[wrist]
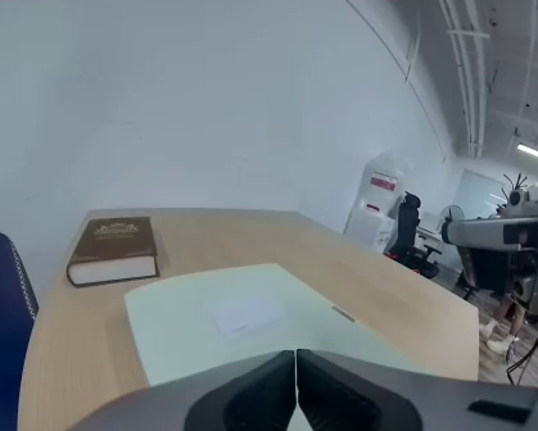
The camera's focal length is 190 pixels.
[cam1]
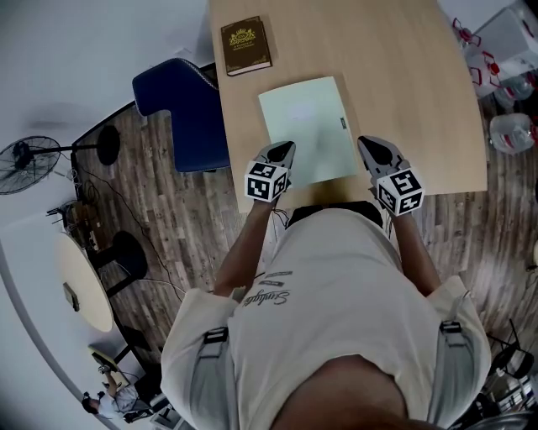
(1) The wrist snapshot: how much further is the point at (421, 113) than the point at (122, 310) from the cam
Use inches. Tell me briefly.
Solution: The point at (421, 113) is farther by 60.0 inches.
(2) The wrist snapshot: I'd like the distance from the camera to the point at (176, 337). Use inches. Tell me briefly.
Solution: Somewhere near 7.7 inches.
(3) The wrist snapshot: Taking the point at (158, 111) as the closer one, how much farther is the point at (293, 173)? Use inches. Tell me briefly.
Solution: Roughly 17.4 inches farther from the camera.
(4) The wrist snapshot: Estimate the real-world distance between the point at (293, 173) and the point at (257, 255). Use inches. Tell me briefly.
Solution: Estimated: 27.7 inches.
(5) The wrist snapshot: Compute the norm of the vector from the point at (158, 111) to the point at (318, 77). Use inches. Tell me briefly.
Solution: Around 32.3 inches.
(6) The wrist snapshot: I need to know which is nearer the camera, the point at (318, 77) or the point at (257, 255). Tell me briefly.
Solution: I'd say the point at (257, 255).
